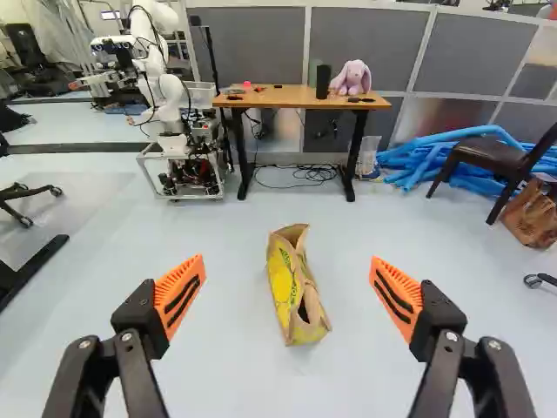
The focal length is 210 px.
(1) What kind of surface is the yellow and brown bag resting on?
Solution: It is resting on a smooth, light grey floor.
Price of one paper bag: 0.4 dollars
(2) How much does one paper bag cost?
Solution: One paper bag costs 0.4 dollars.
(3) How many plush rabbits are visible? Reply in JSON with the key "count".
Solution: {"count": 1}
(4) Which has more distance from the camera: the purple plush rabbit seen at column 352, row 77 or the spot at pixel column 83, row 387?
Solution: purple plush rabbit seen at column 352, row 77
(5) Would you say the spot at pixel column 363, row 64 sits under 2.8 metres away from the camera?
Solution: Yes.
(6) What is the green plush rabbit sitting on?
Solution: The plush rabbit is pinkish-purple, not green, and it is sitting on the wooden table.
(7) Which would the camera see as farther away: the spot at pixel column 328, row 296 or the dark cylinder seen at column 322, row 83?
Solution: dark cylinder seen at column 322, row 83
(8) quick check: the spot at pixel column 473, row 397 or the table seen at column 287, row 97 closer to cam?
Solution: spot at pixel column 473, row 397
